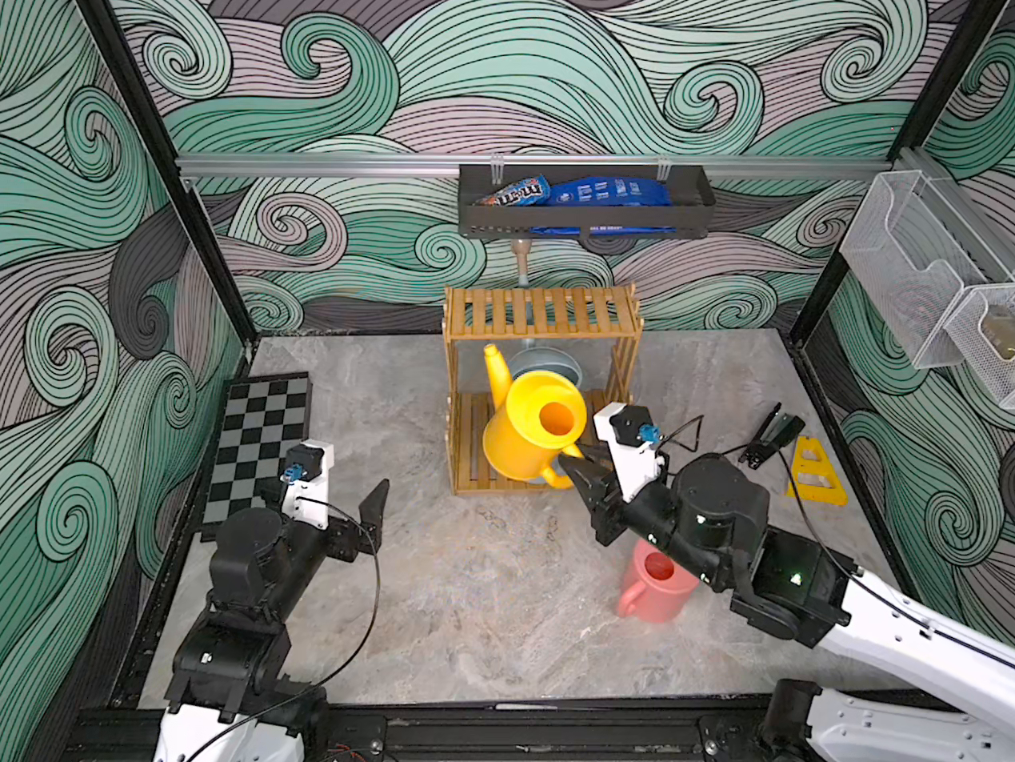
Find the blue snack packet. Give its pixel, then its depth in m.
(653, 191), 0.942 m
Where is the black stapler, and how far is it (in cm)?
(783, 428), 105.0 cm
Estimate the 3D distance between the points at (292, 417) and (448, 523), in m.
0.354
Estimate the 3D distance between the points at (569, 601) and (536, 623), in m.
0.062
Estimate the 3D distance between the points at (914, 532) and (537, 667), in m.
0.654
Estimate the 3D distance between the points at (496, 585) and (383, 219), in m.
0.673
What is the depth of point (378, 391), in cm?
114.1
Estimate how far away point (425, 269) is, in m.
1.161
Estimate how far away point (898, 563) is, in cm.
96.6
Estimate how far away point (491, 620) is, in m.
0.857
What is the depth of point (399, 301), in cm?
124.3
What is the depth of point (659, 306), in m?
1.230
